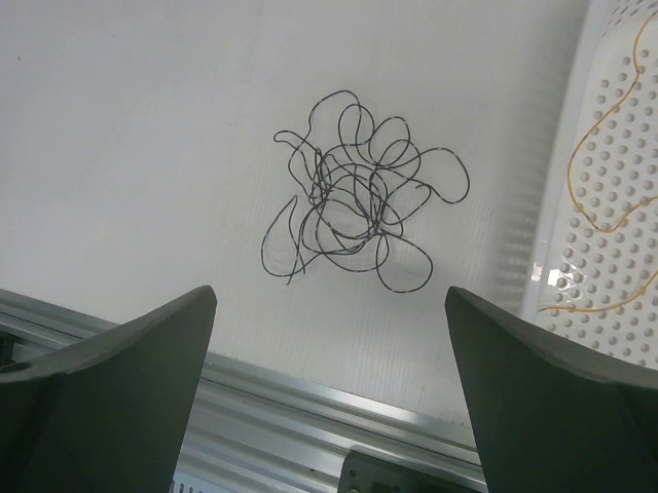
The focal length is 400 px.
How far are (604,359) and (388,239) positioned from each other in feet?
0.890

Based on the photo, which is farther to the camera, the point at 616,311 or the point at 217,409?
the point at 217,409

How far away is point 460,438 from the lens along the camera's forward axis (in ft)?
1.100

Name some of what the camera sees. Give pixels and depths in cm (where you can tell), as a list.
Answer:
- yellow wire (577, 203)
- perforated basket (606, 123): 29.6 cm

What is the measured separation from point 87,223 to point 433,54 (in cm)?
39.6

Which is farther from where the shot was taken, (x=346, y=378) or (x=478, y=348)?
(x=346, y=378)

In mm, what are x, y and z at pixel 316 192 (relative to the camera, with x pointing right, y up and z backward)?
(-12, 52, -367)

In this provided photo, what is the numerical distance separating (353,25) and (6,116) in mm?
424

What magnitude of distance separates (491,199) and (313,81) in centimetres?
19.3

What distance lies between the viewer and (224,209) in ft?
1.289

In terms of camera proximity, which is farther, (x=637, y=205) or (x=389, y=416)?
(x=389, y=416)

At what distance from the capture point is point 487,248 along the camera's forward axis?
1.075 feet

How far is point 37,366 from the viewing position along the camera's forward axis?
0.074 metres

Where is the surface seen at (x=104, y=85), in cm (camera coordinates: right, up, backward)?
(-24.8, 17.9, -43.4)

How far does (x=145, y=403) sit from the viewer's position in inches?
3.74

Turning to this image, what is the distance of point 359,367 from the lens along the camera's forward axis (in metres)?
0.358

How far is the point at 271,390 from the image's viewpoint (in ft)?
1.253

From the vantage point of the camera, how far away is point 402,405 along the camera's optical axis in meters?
0.348
